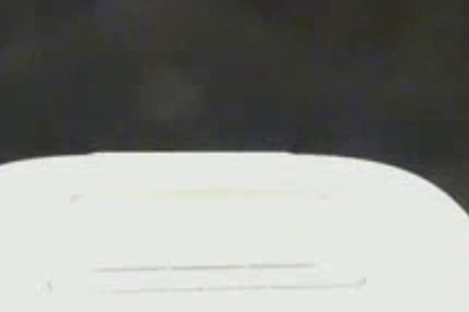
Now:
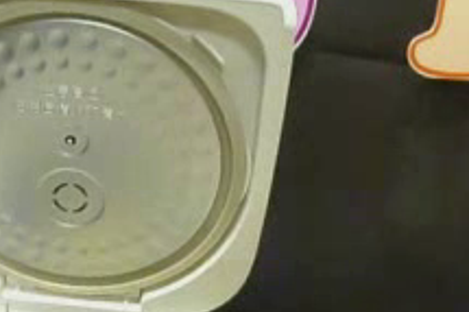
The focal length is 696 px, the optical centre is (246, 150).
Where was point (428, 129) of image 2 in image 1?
out of view
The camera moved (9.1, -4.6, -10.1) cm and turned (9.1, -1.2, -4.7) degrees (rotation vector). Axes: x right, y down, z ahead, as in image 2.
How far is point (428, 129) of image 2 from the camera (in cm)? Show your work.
In image 1: out of view, so can't triangulate
Depth ≈ 73.3 cm
